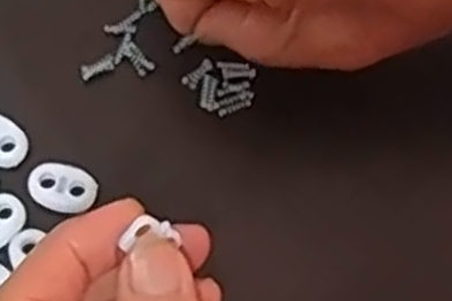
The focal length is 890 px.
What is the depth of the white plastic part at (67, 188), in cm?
29.6
